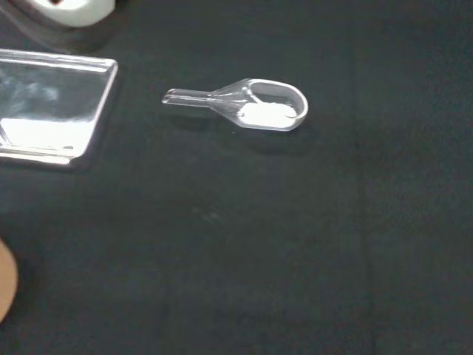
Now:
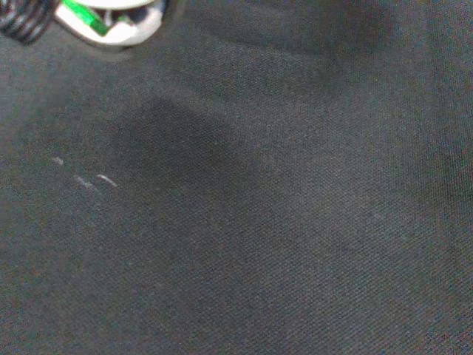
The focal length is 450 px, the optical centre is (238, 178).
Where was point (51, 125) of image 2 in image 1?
[191, 193]
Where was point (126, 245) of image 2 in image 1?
[228, 240]
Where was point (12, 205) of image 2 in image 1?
[181, 226]
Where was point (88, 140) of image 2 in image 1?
[207, 198]
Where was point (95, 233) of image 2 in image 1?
[215, 235]
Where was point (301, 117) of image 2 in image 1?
[299, 183]
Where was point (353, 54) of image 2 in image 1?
[322, 153]
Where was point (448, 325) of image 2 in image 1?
[365, 266]
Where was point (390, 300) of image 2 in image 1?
[340, 257]
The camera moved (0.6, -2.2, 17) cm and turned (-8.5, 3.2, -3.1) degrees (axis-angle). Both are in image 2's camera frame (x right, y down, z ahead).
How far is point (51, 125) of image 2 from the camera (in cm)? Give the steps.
Match in image 1: (191, 193)
Lens distortion: small
Without the rotation = (191, 193) rotated by (8.5, -3.2, 3.1) degrees = (166, 123)
Parallax in x = 166 - 51 = 115 px
Pixels from centre = 166 - 238 = -72 px
Depth = (focal length * move right - pixels from centre * move ahead) / parallax = (450 * 0.6 - (-72) * 17) / 115 = (270 - (-1224)) / 115 = 1494 / 115 = 13.0 cm
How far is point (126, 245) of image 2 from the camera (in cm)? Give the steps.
Match in image 1: (228, 240)
Lens distortion: small
Without the rotation = (228, 240) rotated by (8.5, -3.2, 3.1) degrees = (201, 172)
Parallax in x = 201 - 126 = 75 px
Pixels from centre = 201 - 238 = -37 px
Depth = (focal length * move right - pixels from centre * move ahead) / parallax = (450 * 0.6 - (-37) * 17) / 75 = (270 - (-629)) / 75 = 899 / 75 = 12.0 cm
